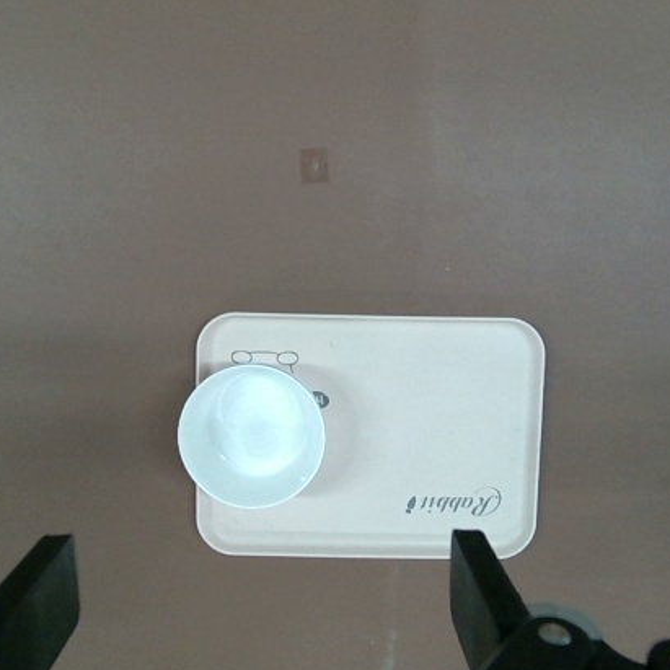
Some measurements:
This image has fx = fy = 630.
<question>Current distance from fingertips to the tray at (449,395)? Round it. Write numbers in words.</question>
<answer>forty-two centimetres</answer>
